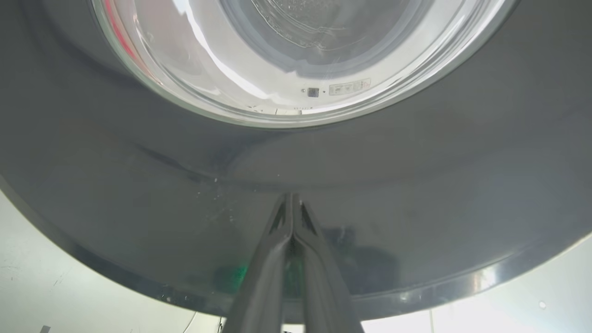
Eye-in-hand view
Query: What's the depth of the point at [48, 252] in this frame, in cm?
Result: 38.9 cm
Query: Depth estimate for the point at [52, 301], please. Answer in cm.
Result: 38.7 cm
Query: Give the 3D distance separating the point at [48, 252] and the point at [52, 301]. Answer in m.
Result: 0.091 m
